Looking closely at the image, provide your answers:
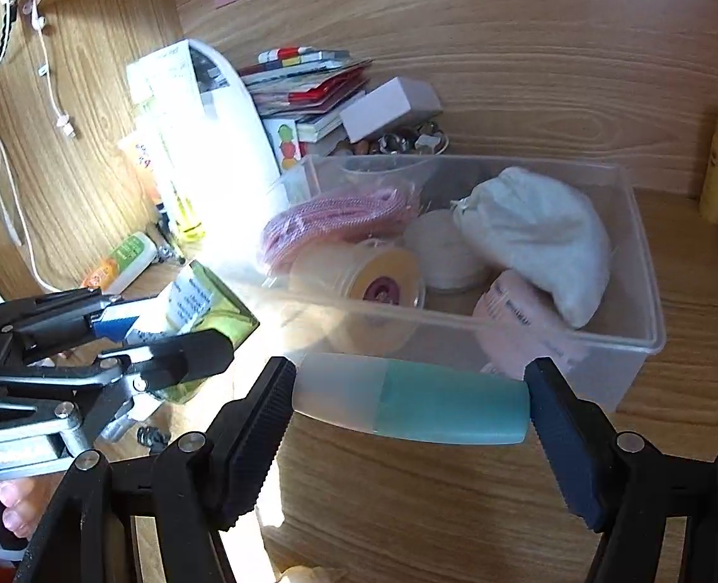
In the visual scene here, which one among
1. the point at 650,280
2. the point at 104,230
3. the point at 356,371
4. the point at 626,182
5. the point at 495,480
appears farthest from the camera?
the point at 104,230

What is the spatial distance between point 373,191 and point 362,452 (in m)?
0.164

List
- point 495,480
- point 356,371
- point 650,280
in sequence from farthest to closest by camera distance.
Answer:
point 495,480 → point 650,280 → point 356,371

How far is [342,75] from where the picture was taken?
32.3 centimetres

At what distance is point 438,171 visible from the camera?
0.906 ft

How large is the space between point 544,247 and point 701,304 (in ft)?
0.479

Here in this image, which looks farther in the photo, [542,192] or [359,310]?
[542,192]

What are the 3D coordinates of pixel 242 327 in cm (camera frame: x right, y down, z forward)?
(-4.6, 1.4, 14.8)

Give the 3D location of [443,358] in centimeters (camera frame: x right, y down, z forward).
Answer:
(3.9, 3.2, 17.7)

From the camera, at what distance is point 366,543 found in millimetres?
158

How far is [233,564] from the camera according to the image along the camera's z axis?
160 mm

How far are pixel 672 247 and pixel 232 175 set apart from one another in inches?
16.59

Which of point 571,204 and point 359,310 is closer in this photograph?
point 359,310

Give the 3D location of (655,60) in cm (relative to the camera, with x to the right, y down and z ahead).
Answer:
(24.9, -19.8, 21.5)

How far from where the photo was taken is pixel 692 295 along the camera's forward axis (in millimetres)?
199

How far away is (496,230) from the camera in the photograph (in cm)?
19.4

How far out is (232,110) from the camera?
319mm

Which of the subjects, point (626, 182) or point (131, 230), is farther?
point (131, 230)

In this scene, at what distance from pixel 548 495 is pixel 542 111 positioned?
32.2 cm

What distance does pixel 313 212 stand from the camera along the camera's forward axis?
0.234 metres

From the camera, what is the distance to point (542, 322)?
0.514 feet

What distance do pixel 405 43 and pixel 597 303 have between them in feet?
1.012

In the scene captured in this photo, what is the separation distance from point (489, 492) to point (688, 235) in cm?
27.2
